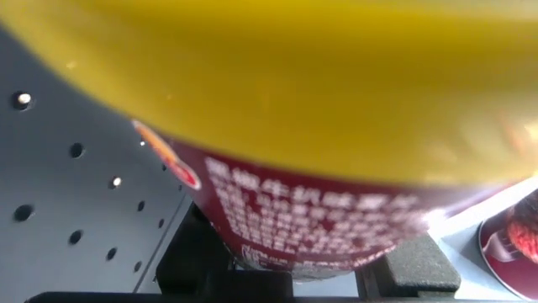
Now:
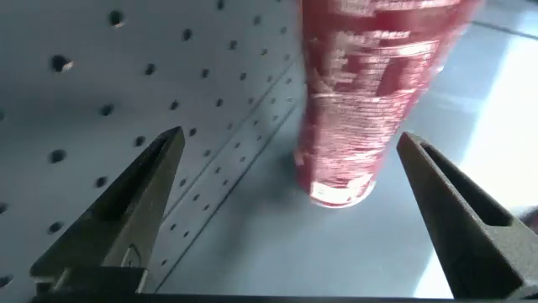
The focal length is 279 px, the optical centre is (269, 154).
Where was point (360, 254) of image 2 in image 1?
out of view
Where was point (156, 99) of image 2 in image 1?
[46, 238]
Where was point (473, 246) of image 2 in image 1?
on the gripper
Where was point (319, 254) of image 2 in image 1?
out of view
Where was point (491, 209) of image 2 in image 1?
on the gripper
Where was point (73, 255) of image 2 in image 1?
on the gripper
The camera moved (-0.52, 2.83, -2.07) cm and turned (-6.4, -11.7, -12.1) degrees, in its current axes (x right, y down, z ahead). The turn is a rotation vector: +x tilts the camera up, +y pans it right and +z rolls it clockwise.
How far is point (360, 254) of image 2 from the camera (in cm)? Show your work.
Match in image 1: out of view, so can't triangulate
Estimated depth ≈ 20.7 cm
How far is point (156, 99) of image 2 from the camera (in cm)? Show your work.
Match in image 1: (46, 238)
Lens distortion: small
With the camera's turn undone = (46, 238) rotated by (6.4, 11.7, 12.1) degrees = (122, 161)
Disparity in y = 161 - 99 = 62 px
Pixels from centre = 161 - 154 = 7 px
Depth = (focal length * move down - pixels from centre * move ahead) / disparity = (279 * 2.83 - 7 * (-2.07)) / 62 = (789.57 - (-14.49)) / 62 = 804.06 / 62 = 13.0 cm
